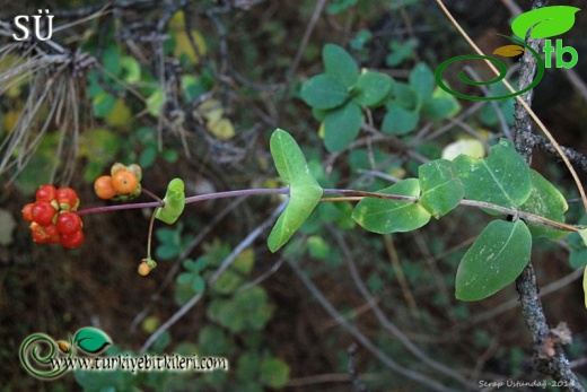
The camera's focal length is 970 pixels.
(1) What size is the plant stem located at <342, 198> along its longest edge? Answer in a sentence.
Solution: It comes to about 176 mm.
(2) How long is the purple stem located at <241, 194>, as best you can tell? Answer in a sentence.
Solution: I make the purple stem located at <241, 194> about 110 mm.
